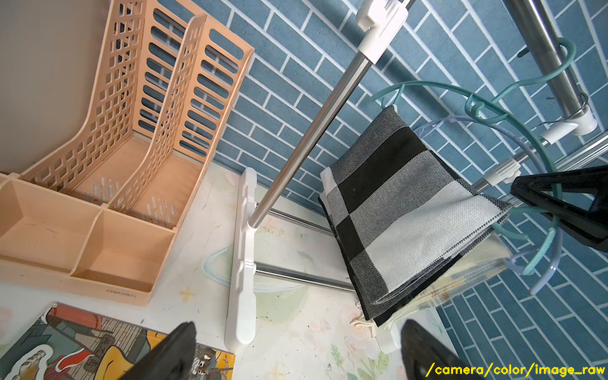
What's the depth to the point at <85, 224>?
About 262 mm
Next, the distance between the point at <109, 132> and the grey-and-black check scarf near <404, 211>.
About 516 mm
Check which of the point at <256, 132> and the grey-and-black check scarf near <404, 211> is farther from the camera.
The point at <256, 132>
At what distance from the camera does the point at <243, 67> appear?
About 330 mm
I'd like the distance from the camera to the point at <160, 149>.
About 379 mm
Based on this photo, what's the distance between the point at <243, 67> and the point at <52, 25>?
About 207 mm
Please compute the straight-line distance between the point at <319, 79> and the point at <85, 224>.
About 457 mm
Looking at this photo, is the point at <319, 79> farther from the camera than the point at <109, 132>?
Yes
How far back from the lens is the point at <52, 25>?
About 229 mm
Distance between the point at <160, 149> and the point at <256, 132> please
About 220 mm
